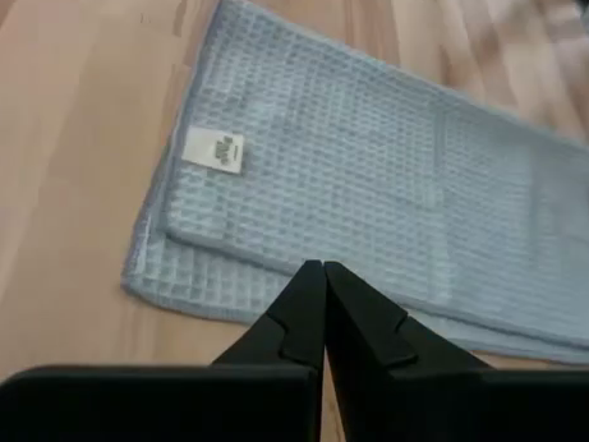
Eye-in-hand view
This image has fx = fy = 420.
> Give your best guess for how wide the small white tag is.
The small white tag: about 32 millimeters.
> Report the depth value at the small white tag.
It's about 233 millimeters away.
